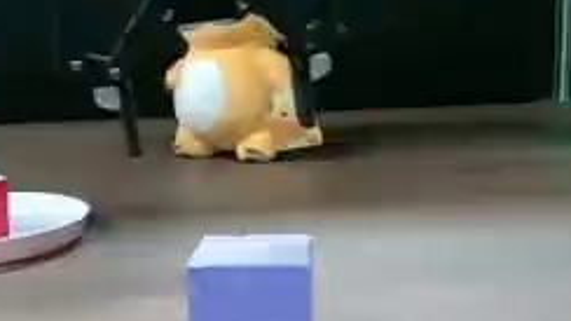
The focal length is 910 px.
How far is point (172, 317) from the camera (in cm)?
54.4
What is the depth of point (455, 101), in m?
1.631
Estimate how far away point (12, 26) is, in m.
1.498
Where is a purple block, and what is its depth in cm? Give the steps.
Location: (246, 279)
Endpoints: (190, 309), (312, 309)
Span in the image = 312 - 190 = 122 px
Physical span ≈ 5.8 cm
Depth = focal length · physical span / span in the image = 910 · 5.8 / 122 = 43.3 cm
